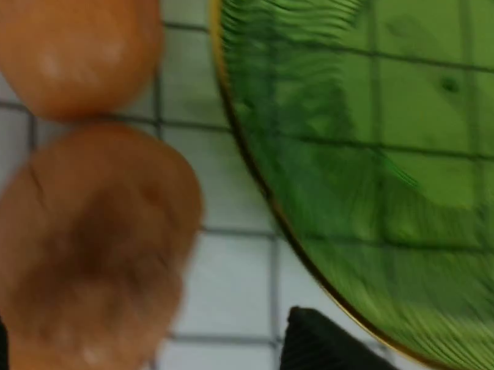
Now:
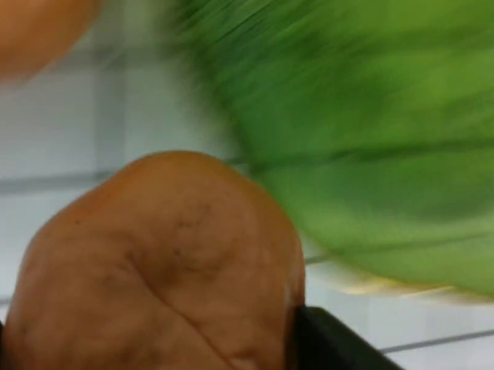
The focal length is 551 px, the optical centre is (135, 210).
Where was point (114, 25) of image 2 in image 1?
[163, 107]
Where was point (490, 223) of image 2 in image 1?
[486, 332]
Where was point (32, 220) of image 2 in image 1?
hidden
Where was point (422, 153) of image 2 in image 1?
[424, 259]
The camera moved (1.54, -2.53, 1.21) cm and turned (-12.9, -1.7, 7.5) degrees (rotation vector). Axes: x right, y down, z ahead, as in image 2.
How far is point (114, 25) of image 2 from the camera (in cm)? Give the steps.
Same point in image 1: (163, 107)
Lens distortion: small
Corrected for the turn = (163, 107) rotated by (12.9, 1.7, -7.5) degrees = (159, -34)
Parallax in y = -34 - 25 = -59 px
Pixels from centre = -34 - 210 = -244 px
Depth = (focal length * move down - pixels from centre * move ahead) / parallax = (551 * (-2.53) - (-244) * 1.21) / (-59) = (-1394.03 - (-295.24)) / (-59) = -1098.79 / (-59) = 18.6 cm
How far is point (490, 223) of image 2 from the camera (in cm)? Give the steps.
Same point in image 1: (486, 332)
Lens distortion: small
Corrected for the turn = (486, 332) rotated by (12.9, 1.7, -7.5) degrees = (509, 160)
Parallax in y = 160 - 223 = -63 px
Pixels from centre = 160 - 210 = -50 px
Depth = (focal length * move down - pixels from centre * move ahead) / parallax = (551 * (-2.53) - (-50) * 1.21) / (-63) = (-1394.03 - (-60.5)) / (-63) = -1333.53 / (-63) = 21.2 cm
